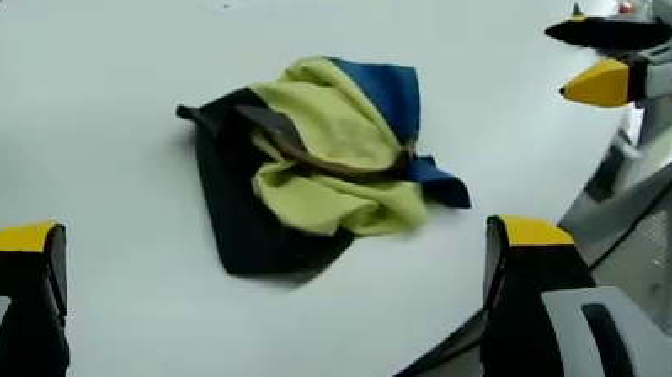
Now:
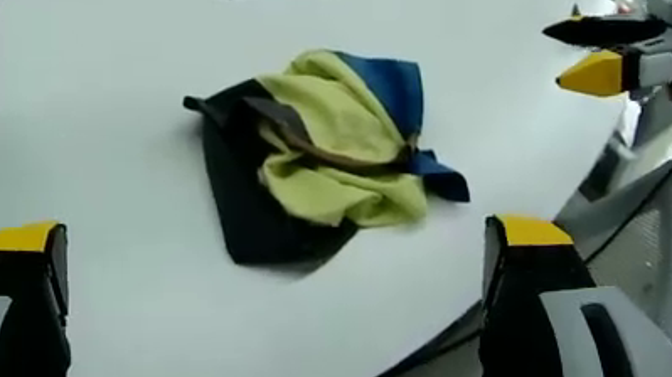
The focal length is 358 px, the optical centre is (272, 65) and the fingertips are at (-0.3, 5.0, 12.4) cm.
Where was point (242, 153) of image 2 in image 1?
[235, 163]
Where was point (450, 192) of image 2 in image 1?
[450, 199]
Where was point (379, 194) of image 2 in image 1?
[376, 202]
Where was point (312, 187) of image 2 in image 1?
[306, 196]
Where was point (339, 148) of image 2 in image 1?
[334, 156]
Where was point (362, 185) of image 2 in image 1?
[358, 194]
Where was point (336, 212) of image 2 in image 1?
[331, 222]
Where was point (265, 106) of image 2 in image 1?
[258, 115]
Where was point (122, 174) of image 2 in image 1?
[116, 183]
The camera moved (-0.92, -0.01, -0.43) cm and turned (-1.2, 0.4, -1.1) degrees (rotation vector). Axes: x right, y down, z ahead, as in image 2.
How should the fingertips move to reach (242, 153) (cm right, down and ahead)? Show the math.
In image 1: (235, 163)
Lens distortion: small
Corrected for the turn = (235, 163) rotated by (1.2, -0.4, 1.1) degrees = (231, 154)
Shift in x = 231 - 242 = -11 px
Pixels from centre = 231 - 272 = -41 px
Depth = (focal length · move right - pixels from centre · move ahead) / shift = (358 · (-0.92) - (-41) · (-0.43)) / (-11) = (-329.36 - 17.63) / (-11) = -346.99 / (-11) = 31.5 cm
Right of the camera ≈ -2.7 cm
Down from the camera ≈ 7.9 cm
From the fingertips = (right, down, depth) - fingertips = (-2.7, 7.9, 31.5) - (-0.3, 5.0, 12.4) = (-2.4, 2.9, 19.1) cm
Would the fingertips close on that exact spot? no
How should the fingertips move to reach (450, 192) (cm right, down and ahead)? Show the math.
In image 1: (450, 199)
Lens distortion: too large to triangulate
Estimated depth ≈ 30.8 cm
Right of the camera ≈ 17.7 cm
Down from the camera ≈ 12.7 cm
From the fingertips = (right, down, depth) - fingertips = (17.7, 12.7, 30.8) - (-0.3, 5.0, 12.4) = (18.0, 7.7, 18.4) cm
Would the fingertips close on that exact spot? no
